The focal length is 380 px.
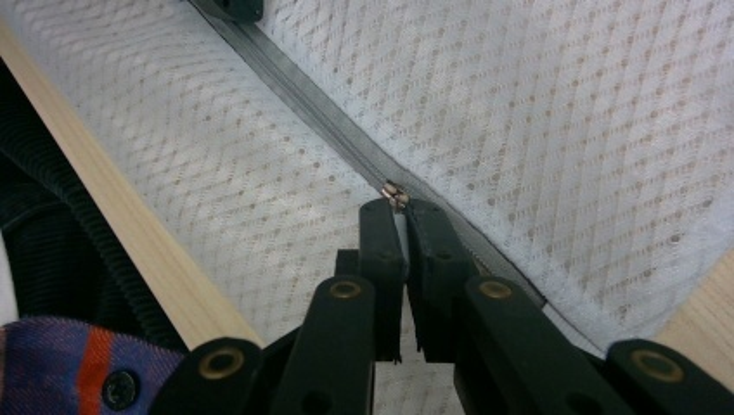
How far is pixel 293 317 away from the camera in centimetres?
12.8

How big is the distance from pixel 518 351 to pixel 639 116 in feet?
0.33

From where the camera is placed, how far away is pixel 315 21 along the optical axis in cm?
13.6

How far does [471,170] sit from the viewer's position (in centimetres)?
12.3

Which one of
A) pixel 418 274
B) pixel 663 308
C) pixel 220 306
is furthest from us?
pixel 220 306

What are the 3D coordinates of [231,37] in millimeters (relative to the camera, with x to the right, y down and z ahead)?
(-53, -67, 147)

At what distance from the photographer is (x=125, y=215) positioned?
14.7cm

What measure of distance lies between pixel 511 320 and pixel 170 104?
14.4 cm

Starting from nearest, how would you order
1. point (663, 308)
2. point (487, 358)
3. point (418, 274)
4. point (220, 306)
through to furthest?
1. point (487, 358)
2. point (418, 274)
3. point (663, 308)
4. point (220, 306)

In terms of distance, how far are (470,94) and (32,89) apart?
0.597 feet

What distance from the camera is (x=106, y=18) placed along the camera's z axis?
0.513 feet

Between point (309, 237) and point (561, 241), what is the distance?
8.0cm

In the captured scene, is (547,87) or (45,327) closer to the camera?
(547,87)

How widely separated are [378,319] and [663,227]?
3.73 inches

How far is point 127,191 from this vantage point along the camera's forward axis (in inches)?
5.81

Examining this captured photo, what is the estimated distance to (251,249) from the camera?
13.5cm

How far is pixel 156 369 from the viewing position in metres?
0.14

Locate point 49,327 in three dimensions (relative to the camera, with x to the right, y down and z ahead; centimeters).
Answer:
(-12.4, 4.7, 14.6)

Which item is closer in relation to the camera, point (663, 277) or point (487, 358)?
point (487, 358)

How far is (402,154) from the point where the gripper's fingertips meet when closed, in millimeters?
22

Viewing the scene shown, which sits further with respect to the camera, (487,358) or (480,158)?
(480,158)

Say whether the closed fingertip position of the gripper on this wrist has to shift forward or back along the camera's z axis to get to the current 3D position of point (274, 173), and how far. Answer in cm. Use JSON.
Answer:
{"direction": "forward", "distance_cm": 2.4}

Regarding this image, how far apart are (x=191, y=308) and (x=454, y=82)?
0.406 ft

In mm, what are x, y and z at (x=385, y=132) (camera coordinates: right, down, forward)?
(6, -25, 124)

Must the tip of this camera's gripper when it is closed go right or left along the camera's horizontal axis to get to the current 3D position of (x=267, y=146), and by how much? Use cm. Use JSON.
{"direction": "left", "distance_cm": 4.5}

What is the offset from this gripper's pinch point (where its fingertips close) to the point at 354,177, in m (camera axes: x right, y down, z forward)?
(-0.013, -0.016, 0.003)

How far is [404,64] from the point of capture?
128mm
